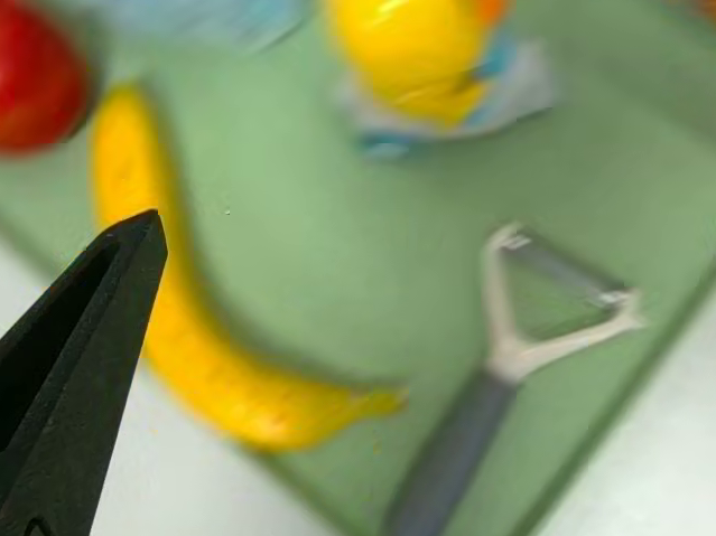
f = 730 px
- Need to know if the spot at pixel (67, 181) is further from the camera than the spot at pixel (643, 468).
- yep
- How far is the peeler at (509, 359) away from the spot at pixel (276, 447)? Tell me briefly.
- Looks like 10.4 centimeters.
